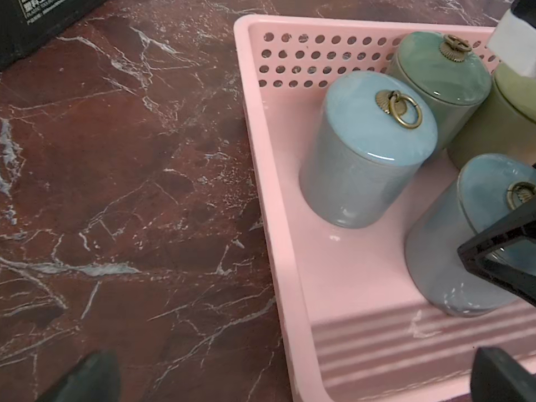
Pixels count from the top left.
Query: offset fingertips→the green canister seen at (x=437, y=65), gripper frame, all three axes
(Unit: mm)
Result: right: 111 mm, then up: 14 mm, then forward: 224 mm
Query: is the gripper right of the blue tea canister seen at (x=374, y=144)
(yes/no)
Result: no
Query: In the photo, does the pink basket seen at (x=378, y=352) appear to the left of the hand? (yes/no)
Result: no
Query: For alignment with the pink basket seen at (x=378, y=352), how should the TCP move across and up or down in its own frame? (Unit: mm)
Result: right: 56 mm, then down: 135 mm
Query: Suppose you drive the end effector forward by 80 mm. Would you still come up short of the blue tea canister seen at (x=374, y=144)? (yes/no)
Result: yes
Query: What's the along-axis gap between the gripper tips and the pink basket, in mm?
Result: 103 mm
